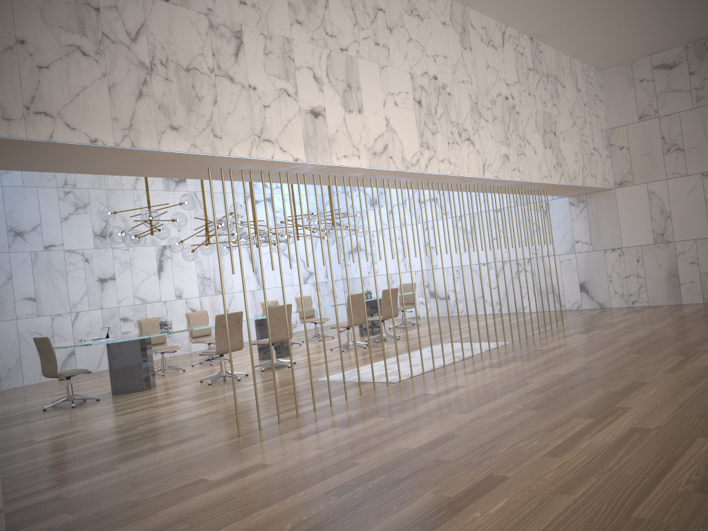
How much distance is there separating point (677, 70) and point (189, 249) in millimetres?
9894

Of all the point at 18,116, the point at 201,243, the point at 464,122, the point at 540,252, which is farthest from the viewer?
the point at 540,252

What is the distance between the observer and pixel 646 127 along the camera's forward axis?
40.5 feet

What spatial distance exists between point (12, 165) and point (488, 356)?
20.3 feet

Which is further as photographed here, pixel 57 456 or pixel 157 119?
pixel 57 456

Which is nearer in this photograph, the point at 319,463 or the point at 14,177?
the point at 319,463

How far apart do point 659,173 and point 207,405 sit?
993 cm

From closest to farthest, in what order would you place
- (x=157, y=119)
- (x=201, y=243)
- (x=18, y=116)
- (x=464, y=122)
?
(x=18, y=116) → (x=157, y=119) → (x=464, y=122) → (x=201, y=243)

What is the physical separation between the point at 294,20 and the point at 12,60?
9.45 feet

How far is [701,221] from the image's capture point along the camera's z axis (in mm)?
11817

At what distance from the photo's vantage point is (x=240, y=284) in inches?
602

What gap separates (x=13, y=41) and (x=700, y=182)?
1178cm

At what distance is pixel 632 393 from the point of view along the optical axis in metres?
5.42

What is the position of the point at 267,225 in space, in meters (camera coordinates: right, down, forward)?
(-0.84, -0.40, 6.01)

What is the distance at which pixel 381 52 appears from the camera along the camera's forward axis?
7.22 m

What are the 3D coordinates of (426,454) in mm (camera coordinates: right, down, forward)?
(514, 1345, 4362)

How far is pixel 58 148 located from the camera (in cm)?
448

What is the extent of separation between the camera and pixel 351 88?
6744 millimetres

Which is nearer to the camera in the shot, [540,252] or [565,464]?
[565,464]

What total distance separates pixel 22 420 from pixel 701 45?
1298 centimetres

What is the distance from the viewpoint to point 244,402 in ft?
23.6

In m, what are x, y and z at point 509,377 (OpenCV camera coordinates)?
(1.72, 1.24, 6.79)

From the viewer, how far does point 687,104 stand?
11.8 metres
